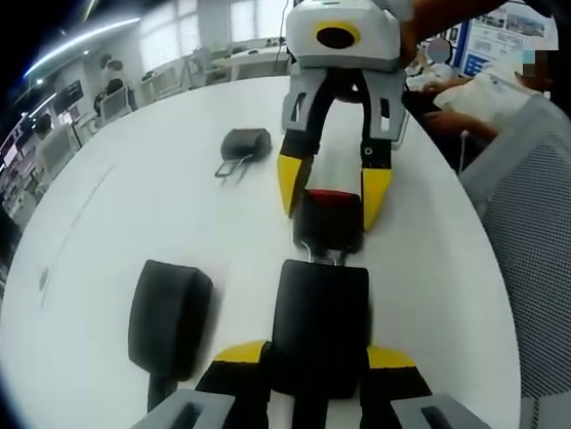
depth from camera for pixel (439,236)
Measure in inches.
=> 6.2 in
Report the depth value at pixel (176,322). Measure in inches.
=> 4.1 in
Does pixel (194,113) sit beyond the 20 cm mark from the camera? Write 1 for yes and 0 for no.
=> 1
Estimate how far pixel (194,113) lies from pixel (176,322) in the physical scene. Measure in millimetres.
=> 455 mm
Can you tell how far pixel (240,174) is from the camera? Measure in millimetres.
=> 231 mm
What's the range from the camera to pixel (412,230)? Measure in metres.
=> 0.163 m
